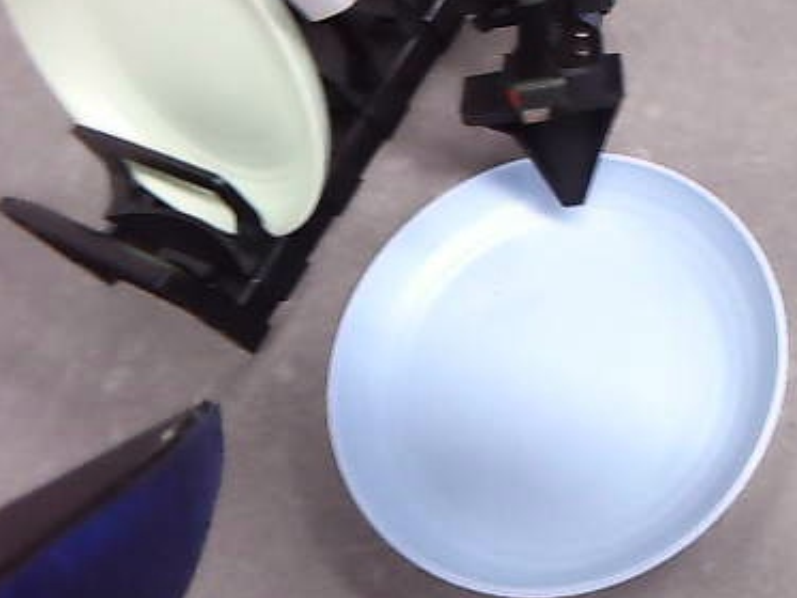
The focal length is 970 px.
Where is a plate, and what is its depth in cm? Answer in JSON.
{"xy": [558, 379], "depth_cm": 43.0}
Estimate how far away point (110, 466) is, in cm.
9.0
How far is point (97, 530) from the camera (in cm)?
8.3
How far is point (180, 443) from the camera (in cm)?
9.9
